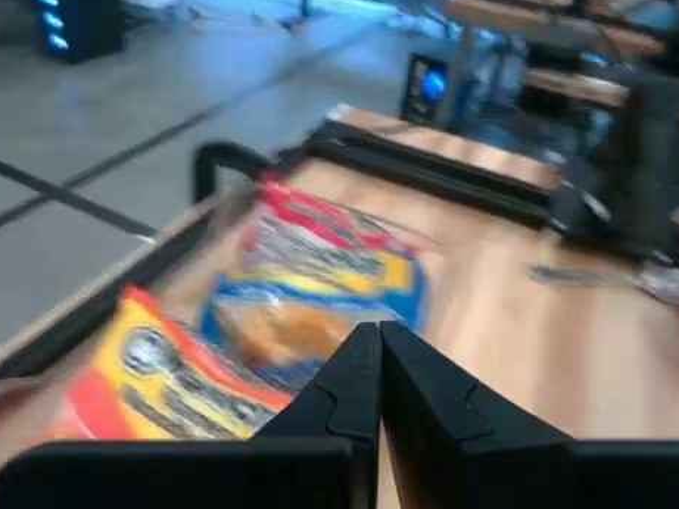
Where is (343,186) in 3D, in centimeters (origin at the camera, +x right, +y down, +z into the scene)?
(0.5, -8.3, 58.1)

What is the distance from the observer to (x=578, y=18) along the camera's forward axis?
1501 millimetres

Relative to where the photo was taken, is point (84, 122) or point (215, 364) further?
point (84, 122)

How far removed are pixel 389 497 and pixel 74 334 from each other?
0.818 feet

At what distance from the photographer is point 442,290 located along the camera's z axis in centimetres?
45.0

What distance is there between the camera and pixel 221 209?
1.616 feet

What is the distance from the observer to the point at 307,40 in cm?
382.7

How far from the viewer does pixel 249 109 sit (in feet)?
8.911

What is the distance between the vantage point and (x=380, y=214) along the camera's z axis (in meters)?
0.542

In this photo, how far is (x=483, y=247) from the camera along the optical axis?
511mm

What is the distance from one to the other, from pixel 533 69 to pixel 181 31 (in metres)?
4.001

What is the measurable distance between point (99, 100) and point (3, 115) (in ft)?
1.514

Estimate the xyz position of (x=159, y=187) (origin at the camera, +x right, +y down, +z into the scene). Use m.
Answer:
(-0.758, -0.282, 2.011)

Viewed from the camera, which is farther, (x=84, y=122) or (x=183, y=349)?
(x=84, y=122)

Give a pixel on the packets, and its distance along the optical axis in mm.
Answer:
(310, 292), 265 mm

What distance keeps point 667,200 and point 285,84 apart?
3.084m

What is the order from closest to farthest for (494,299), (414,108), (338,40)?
(494,299)
(414,108)
(338,40)

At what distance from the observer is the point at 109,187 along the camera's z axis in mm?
1972
